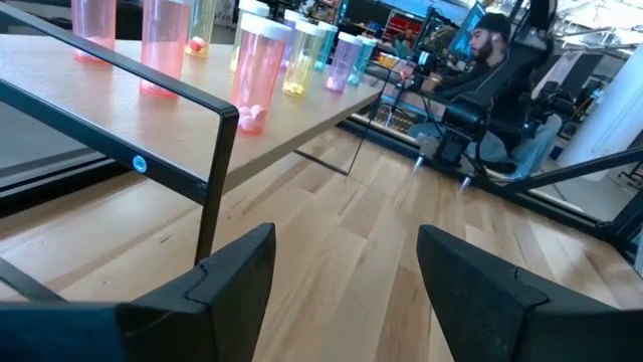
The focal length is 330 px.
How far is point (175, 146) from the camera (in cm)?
15.1
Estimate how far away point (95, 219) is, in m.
0.293
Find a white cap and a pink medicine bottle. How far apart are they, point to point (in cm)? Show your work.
White cap: pixel (262, 26), depth ≈ 16.2 cm
Pink medicine bottle: pixel (96, 14), depth ≈ 19.9 cm
Gap in the image plane ≈ 11.3 cm
Depth gap = 19.9 - 16.2 = 3.7 cm
Distance = √(gap in the image plane² + depth gap²) = √(11.3² + 3.7²) = 11.9 cm
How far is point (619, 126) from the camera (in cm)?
384.6
